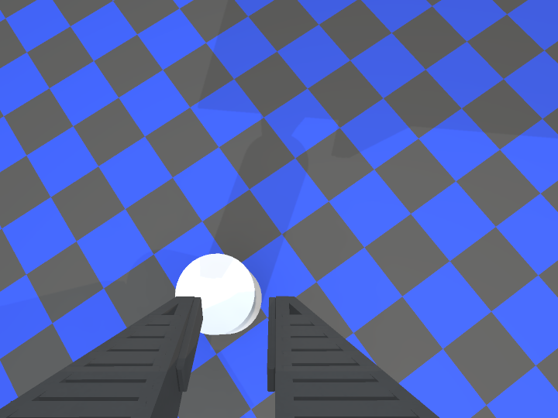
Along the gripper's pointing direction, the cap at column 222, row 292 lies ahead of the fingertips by 0.8cm.
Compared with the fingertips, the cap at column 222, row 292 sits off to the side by 0.4cm left.
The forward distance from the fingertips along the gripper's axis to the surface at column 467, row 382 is 0.5cm.
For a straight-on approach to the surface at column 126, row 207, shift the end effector 3.8cm left and 0.6cm up.
